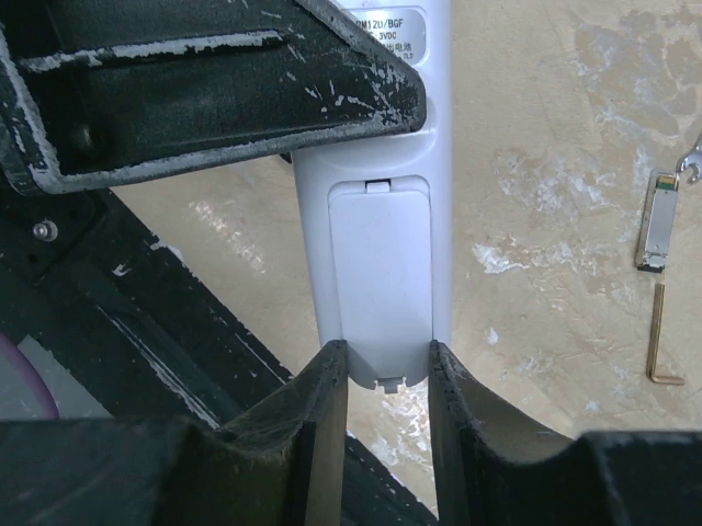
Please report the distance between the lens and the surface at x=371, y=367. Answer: 14.6 cm
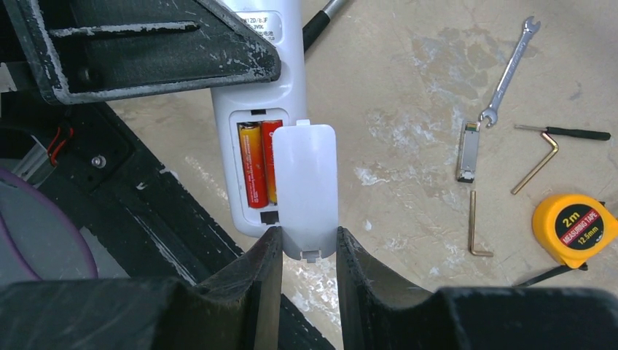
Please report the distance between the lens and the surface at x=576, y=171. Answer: 29.1 cm
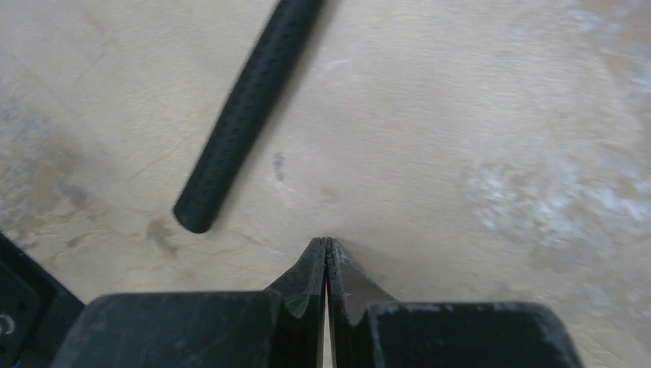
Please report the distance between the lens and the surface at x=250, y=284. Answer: 16.6 cm
